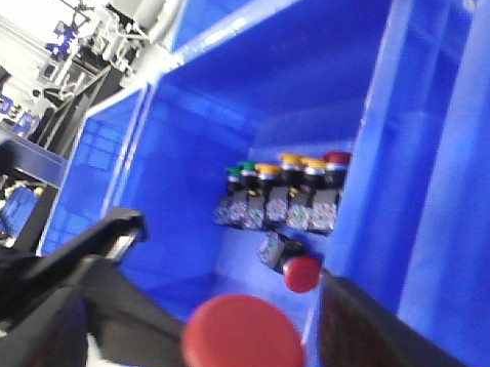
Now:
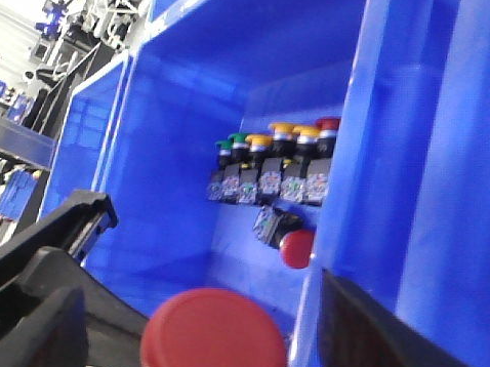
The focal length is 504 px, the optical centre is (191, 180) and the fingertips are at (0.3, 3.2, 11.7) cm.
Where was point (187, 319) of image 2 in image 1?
[224, 317]
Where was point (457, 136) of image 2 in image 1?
[455, 175]
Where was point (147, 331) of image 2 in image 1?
[191, 326]
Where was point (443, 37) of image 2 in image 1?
[445, 88]
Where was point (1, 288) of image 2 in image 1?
[51, 289]
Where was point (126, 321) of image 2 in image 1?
[161, 322]
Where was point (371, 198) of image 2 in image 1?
[376, 228]
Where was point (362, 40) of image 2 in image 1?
[374, 88]
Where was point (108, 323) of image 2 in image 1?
[145, 323]
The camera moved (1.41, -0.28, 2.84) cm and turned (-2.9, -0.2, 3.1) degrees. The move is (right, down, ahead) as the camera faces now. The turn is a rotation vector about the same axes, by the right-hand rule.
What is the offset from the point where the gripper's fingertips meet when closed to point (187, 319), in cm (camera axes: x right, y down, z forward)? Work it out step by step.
Same point in image 1: (224, 317)
Lens distortion: small
Without the rotation = (224, 317) rotated by (2.9, 0.2, -3.1) degrees = (232, 288)
Parallax in x = 232 - 187 = 45 px
Pixels from centre = 232 - 191 = 41 px
Depth = (focal length × move right - pixels from centre × move ahead) / parallax = (504 × 1.41 - 41 × 2.84) / 45 = (710.64 - 116.44) / 45 = 594.2 / 45 = 13.2 cm
Right of the camera = (x - centre x) × depth / focal length = (187 - 191) × 13.2 / 504 = -0.1 cm
Down from the camera = (y - centre y) × depth / focal length = (319 - 180) × 13.2 / 504 = 3.6 cm
Offset = (right, down, depth) - fingertips = (-0.1, 3.6, 13.2) - (0.3, 3.2, 11.7) = (-0.4, 0.4, 1.5) cm
If I closed now, would that point be between the fingertips? maybe
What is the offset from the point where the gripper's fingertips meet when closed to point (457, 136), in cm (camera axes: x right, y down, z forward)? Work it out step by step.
Same point in image 1: (455, 175)
Lens distortion: small
Without the rotation = (455, 175) rotated by (2.9, 0.2, -3.1) degrees = (457, 135)
Parallax in y = 135 - 136 = -1 px, too small to triangulate
Depth ≈ 17.1 cm
Right of the camera = (x - centre x) × depth / focal length = (457 - 191) × 17.1 / 504 = 9.0 cm
Down from the camera = (y - centre y) × depth / focal length = (136 - 180) × 17.1 / 504 = -1.5 cm
Offset = (right, down, depth) - fingertips = (9.0, -1.5, 17.1) - (0.3, 3.2, 11.7) = (8.7, -4.7, 5.4) cm
If I closed now, would that point be between the fingertips? no
